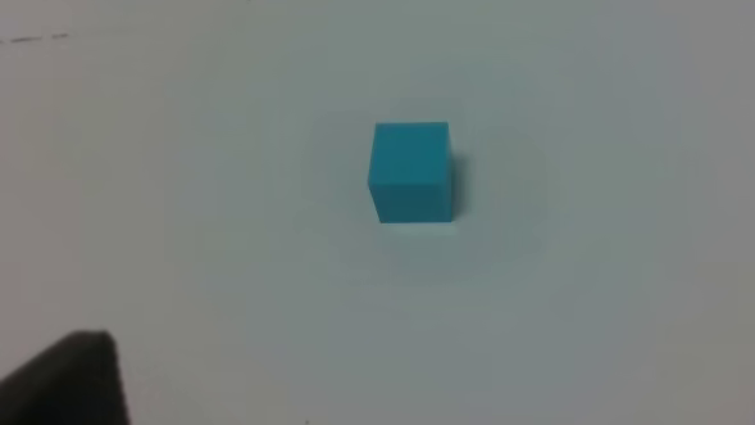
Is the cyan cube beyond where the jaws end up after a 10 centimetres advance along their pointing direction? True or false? true
